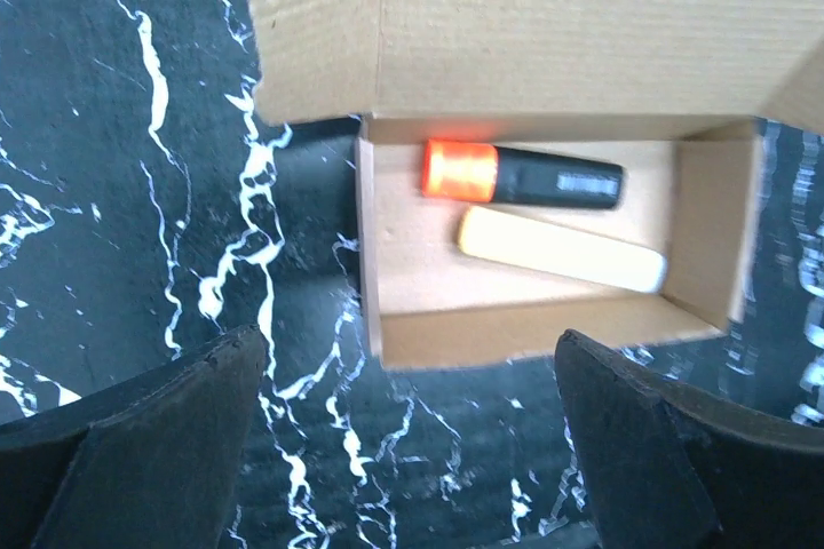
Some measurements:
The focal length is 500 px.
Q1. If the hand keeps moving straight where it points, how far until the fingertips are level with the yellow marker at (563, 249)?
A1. 9.3 centimetres

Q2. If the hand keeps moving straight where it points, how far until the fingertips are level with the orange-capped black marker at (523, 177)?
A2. 11.1 centimetres

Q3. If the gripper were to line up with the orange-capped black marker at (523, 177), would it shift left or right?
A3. right

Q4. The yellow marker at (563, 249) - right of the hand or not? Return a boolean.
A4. true

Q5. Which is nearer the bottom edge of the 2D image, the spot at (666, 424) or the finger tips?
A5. the spot at (666, 424)

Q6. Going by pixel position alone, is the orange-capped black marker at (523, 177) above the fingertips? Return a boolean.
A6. true

